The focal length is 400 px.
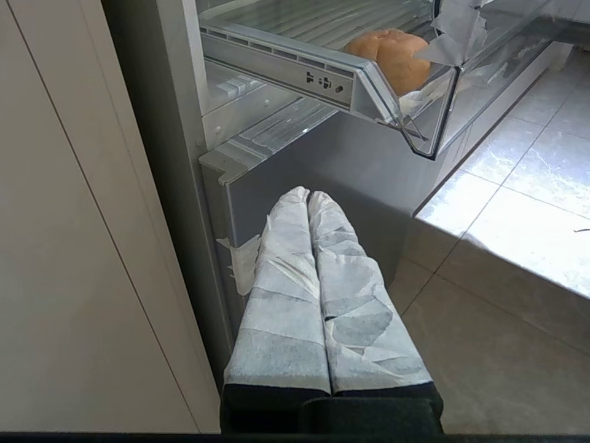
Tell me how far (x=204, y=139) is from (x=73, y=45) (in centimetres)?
16.4

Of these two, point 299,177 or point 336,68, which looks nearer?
point 336,68

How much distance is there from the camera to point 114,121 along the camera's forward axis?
0.371m

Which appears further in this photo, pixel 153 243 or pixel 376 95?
pixel 153 243

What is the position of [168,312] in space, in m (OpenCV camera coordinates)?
(-0.184, 0.131, 0.568)

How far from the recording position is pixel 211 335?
0.717m

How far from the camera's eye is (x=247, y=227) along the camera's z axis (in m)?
0.484

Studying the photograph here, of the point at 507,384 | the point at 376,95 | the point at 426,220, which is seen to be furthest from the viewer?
the point at 426,220

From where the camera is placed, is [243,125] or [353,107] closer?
[353,107]

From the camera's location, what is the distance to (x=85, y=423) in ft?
1.695

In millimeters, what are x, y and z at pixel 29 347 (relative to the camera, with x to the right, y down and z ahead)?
(-283, 134, 406)

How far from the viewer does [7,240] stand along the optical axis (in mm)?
339

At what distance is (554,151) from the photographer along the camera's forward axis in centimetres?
172.9

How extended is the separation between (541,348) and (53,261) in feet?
4.194

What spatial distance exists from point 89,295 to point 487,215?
4.656 ft

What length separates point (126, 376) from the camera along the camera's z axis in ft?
1.802

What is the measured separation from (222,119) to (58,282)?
24.9 cm

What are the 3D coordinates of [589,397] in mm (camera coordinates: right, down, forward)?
(771, 463, 1086)

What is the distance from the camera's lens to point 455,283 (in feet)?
4.345

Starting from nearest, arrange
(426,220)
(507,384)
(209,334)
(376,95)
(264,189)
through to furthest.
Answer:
(376,95), (264,189), (209,334), (507,384), (426,220)

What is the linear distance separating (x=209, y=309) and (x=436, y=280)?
91.3cm

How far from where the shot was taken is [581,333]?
1.203 meters

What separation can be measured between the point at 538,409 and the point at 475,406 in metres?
0.154
